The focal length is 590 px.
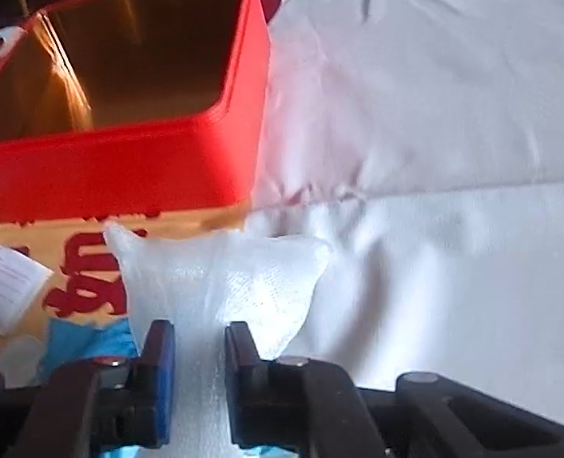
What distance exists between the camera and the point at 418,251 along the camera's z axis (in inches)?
10.98

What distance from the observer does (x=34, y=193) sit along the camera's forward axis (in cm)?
32.9

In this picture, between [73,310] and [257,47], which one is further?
[257,47]

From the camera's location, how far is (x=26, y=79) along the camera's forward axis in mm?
410

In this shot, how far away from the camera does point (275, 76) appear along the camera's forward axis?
1.331 ft

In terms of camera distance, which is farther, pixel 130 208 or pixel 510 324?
pixel 130 208

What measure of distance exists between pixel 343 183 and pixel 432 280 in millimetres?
82

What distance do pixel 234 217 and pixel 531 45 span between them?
24.2 cm

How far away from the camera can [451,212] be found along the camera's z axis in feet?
0.948

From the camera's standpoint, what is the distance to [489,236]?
277mm

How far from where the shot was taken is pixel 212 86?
429 mm

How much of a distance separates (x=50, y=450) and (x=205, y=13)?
15.89 inches

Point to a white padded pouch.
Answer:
(224, 280)

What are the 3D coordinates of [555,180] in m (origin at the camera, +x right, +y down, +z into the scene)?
(0.148, -0.024, 0.296)

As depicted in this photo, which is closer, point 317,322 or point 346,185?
point 317,322

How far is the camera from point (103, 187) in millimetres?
321

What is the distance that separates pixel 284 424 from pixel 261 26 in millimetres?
350

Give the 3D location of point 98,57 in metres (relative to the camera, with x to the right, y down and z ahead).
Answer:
(-0.149, -0.141, 0.459)
